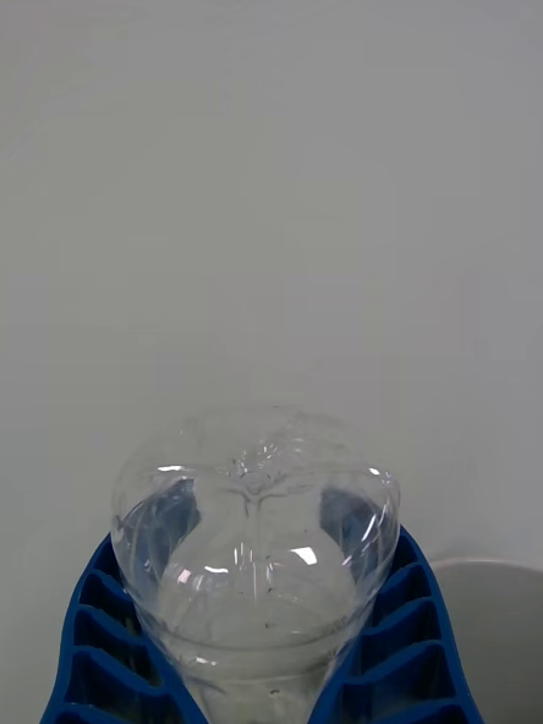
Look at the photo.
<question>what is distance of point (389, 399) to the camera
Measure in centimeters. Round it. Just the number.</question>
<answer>32</answer>
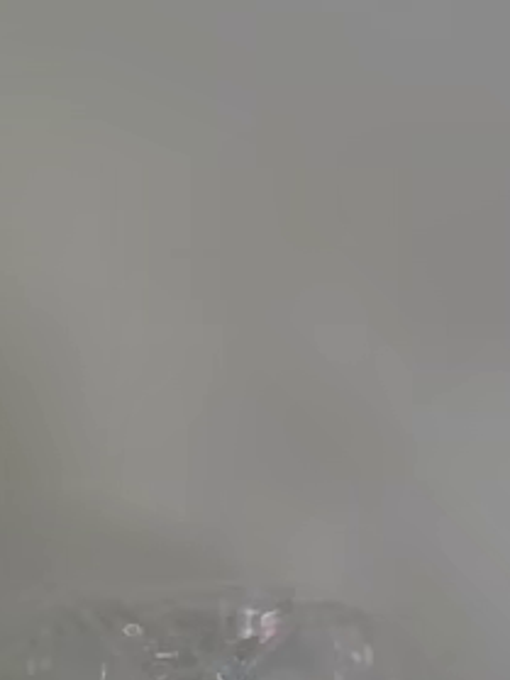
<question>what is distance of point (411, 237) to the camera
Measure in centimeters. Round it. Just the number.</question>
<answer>21</answer>
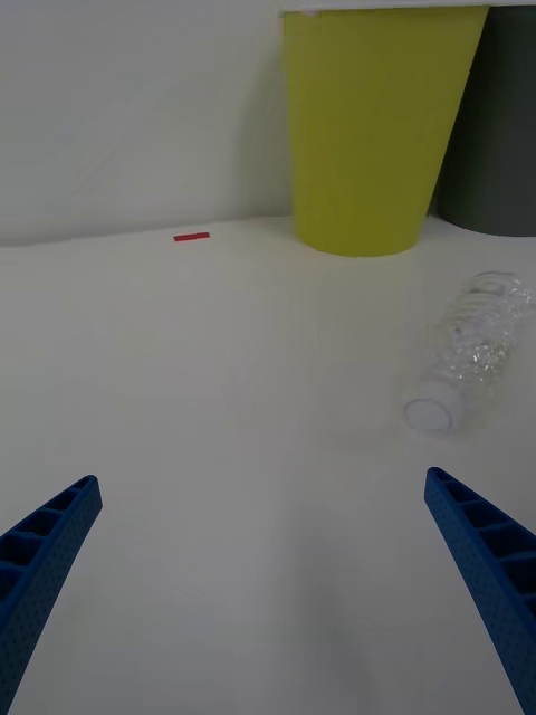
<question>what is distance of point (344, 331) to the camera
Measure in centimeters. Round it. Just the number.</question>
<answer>39</answer>
